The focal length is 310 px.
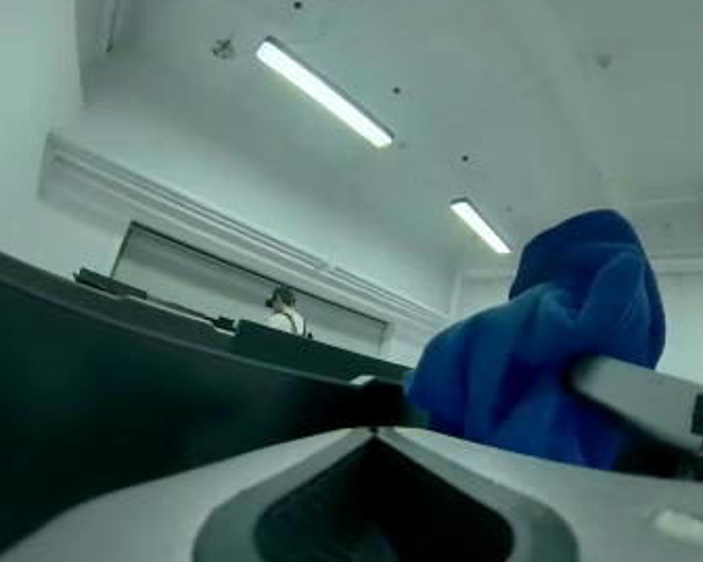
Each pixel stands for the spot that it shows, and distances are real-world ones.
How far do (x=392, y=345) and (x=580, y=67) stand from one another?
3.734m

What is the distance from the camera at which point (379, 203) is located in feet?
12.684

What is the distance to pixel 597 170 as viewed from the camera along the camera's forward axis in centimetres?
244.8

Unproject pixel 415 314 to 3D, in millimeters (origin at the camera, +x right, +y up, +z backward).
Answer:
(857, -456, -4184)

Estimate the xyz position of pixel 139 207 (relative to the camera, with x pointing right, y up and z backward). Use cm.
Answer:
(-189.0, 63.5, -249.0)

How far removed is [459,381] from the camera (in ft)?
0.502

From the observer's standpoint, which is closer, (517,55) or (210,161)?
(517,55)

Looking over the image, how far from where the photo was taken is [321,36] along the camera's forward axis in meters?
2.085

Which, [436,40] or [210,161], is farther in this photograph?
[210,161]

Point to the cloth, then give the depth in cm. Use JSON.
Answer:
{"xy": [551, 339], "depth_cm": 12.4}

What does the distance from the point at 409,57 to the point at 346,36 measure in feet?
1.690

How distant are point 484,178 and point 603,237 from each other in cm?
343.9

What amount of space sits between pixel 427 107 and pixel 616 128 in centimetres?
163.9

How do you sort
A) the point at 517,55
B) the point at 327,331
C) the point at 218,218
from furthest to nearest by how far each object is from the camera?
1. the point at 327,331
2. the point at 218,218
3. the point at 517,55

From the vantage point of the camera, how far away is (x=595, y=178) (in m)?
2.538

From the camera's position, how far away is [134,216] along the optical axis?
8.311ft

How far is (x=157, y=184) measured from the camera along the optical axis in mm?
2427

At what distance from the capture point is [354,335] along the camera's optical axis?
412.3 cm
